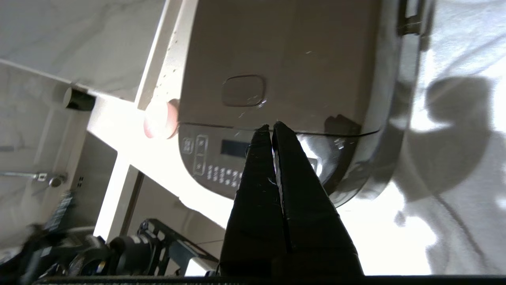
gripper aperture needed for the release button?
Answer:
about 35 millimetres
